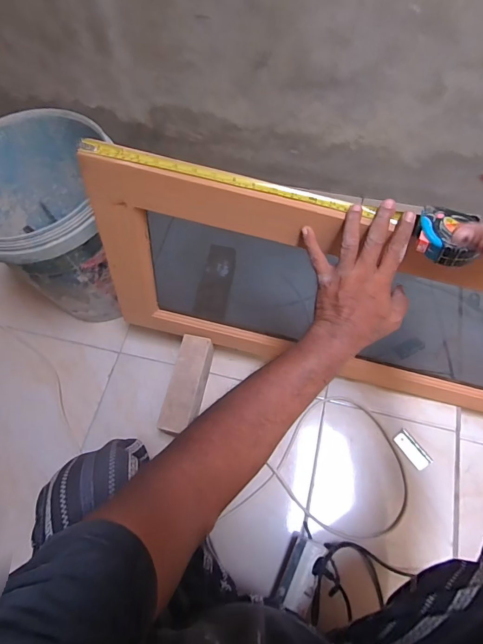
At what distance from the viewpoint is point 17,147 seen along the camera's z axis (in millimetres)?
752

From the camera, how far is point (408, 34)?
1.994 feet

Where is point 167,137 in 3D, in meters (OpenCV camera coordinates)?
(-0.183, -0.455, 0.914)

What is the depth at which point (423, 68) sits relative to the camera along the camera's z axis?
0.65 m

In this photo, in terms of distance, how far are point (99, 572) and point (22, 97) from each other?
1.09 metres

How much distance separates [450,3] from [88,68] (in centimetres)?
69.0

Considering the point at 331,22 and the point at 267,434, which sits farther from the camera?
the point at 331,22

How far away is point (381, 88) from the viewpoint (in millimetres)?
693

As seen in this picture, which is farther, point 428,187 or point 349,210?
point 428,187

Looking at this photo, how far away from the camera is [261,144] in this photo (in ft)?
2.83

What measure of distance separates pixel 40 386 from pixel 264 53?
858mm

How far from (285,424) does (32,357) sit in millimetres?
764

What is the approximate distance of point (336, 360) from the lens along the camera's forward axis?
0.42 metres

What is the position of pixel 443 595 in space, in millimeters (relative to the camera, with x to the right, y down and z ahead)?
(212, 287, 389)

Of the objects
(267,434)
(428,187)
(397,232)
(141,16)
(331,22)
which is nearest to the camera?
(267,434)

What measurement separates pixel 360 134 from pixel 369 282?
1.641 ft

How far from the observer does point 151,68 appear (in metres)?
0.74

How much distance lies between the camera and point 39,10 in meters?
0.71

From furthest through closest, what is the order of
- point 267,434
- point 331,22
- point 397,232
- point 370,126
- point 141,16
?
1. point 370,126
2. point 141,16
3. point 331,22
4. point 397,232
5. point 267,434

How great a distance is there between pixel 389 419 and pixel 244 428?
54.6 cm

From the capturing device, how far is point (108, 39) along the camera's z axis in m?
0.73

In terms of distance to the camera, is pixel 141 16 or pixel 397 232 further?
pixel 141 16

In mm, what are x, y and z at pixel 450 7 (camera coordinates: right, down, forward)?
(319, -480, 566)
